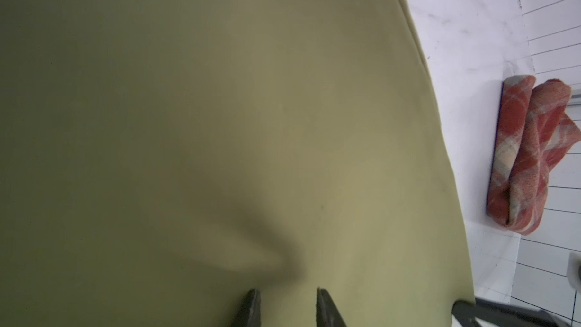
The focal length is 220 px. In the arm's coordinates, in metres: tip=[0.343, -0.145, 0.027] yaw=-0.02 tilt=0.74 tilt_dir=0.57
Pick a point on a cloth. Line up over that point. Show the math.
Cloth: at (517, 163)
Where the gripper would land: (273, 292)
Error right in the picture: about 0.407 m
Error up in the picture: about 0.050 m
Picture right, in the arm's axes = (cos(yaw), sin(yaw)) = (cos(-0.02), sin(-0.02)) = (1.000, -0.020)
Picture up, in the arm's axes = (-sin(yaw), cos(yaw)) = (0.020, 1.000)
Move = error right * picture right + error up * picture up = 0.407 * (1.000, -0.020) + 0.050 * (0.020, 1.000) = (0.408, 0.042) m
Target = tip + move = (0.343, -0.145) + (0.408, 0.042) = (0.751, -0.103) m
Length of the move = sqrt(0.408^2 + 0.042^2) = 0.410 m
Lined up before the move (within 0.02 m)? 0.410 >= 0.02, so no
